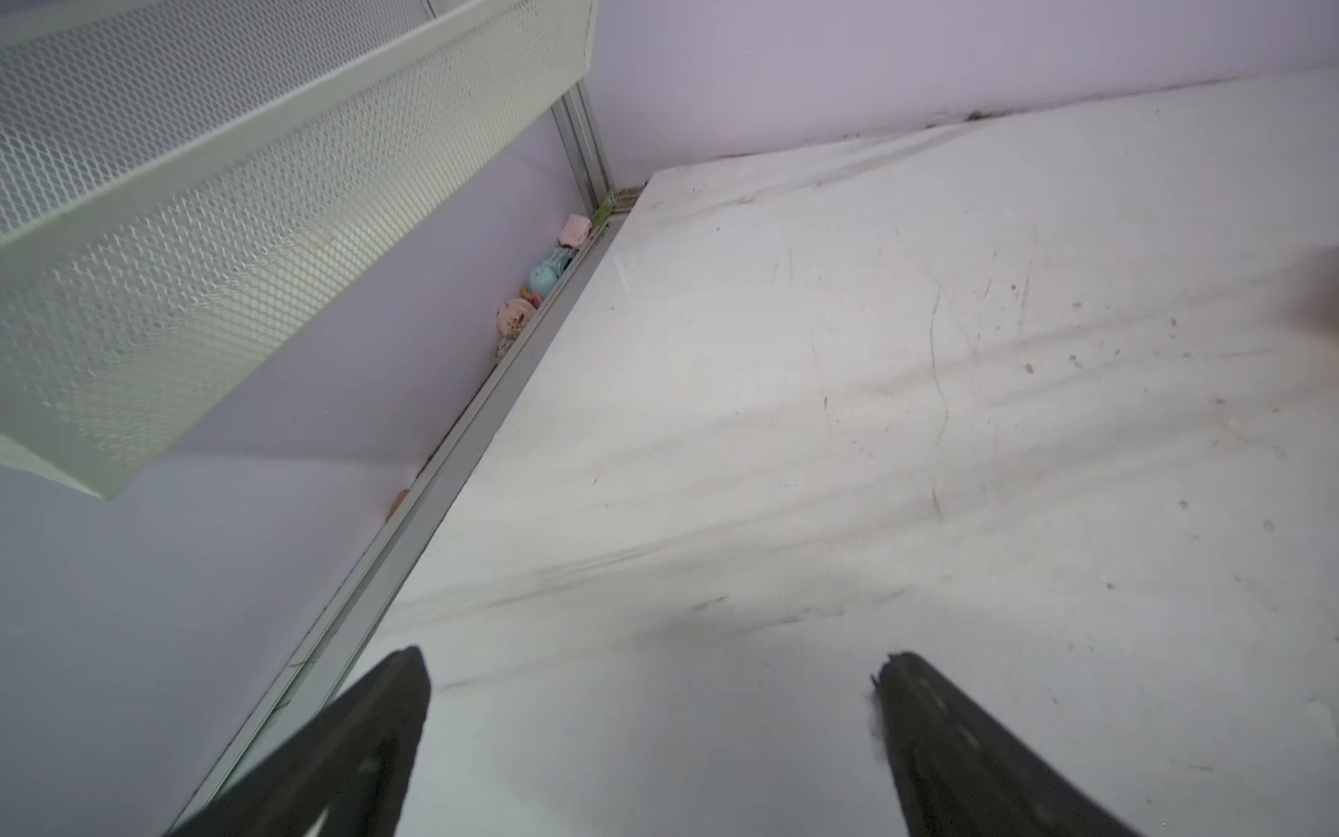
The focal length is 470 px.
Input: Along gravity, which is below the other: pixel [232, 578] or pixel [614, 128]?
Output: pixel [232, 578]
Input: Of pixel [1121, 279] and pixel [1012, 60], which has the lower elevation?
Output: pixel [1121, 279]
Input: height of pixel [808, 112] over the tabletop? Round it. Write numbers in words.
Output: three centimetres
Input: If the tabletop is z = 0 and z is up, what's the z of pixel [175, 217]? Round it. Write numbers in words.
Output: eighteen centimetres
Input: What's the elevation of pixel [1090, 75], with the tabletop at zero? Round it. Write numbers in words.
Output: two centimetres
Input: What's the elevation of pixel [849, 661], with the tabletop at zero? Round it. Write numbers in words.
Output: zero centimetres
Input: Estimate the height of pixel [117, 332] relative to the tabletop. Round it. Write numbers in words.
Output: sixteen centimetres
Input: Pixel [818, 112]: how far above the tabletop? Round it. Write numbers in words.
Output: three centimetres
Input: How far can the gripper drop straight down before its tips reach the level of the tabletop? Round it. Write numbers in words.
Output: ten centimetres
